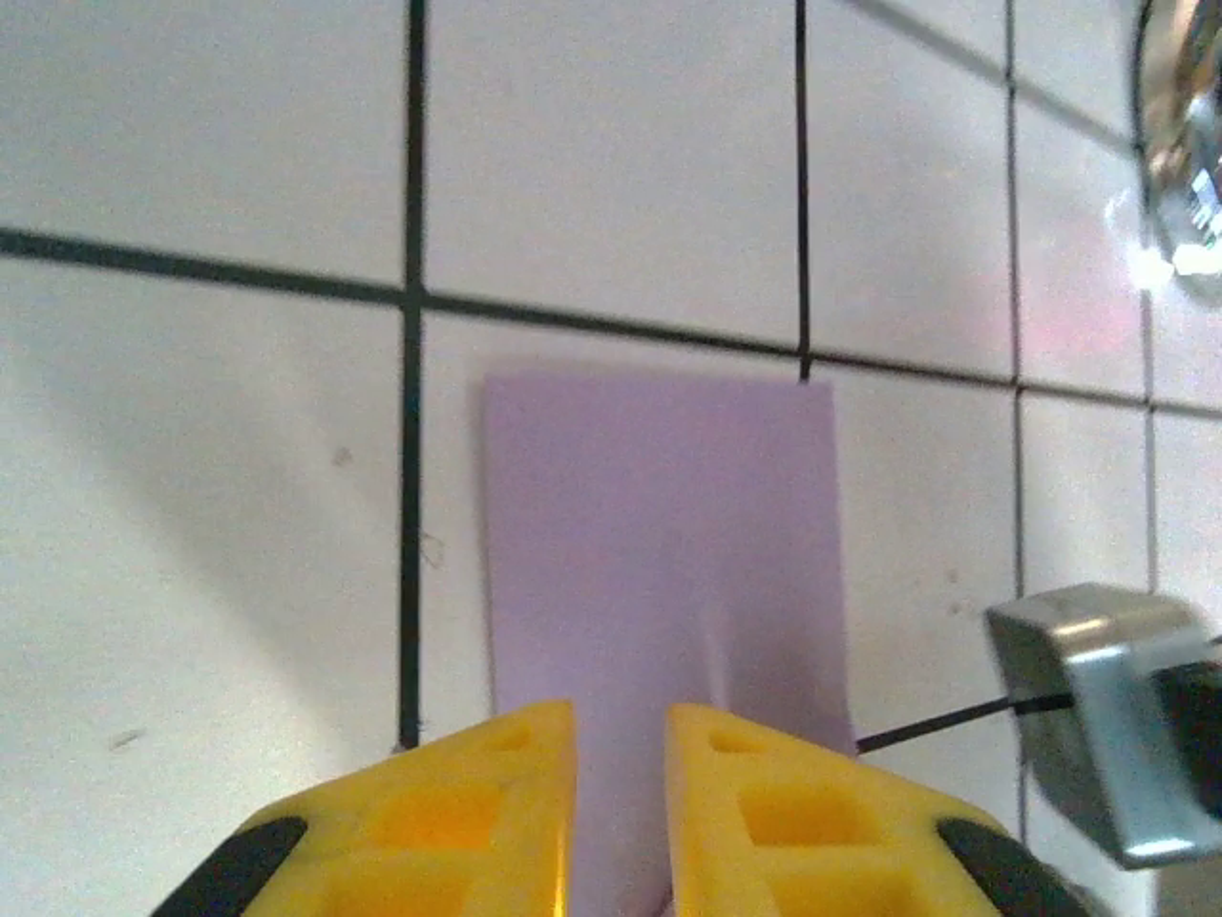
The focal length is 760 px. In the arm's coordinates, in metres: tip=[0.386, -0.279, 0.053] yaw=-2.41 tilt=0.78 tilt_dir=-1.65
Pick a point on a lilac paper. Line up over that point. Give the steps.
Lilac paper: at (663, 524)
Going straight down, the gripper lands at: (453, 664)
Offset right in the picture ≈ 0.047 m
Offset up in the picture ≈ 0.024 m
Picture right, in the arm's axes = (cos(yaw), sin(yaw)) = (cos(-2.41), sin(-2.41)) = (-0.744, -0.668)
Picture up, in the arm's axes = (-sin(yaw), cos(yaw)) = (0.668, -0.744)
Move = offset right × picture right + offset up × picture up = 0.047 × (-0.744, -0.668) + 0.024 × (0.668, -0.744) = (-0.019, -0.049) m
Goal = tip + move = (0.386, -0.279) + (-0.019, -0.049) = (0.367, -0.328) m
Distance to move = √((-0.019)² + (-0.049)²) = 0.053 m
Already lined up (within 0.02 m)? 0.053 ≥ 0.02, so no
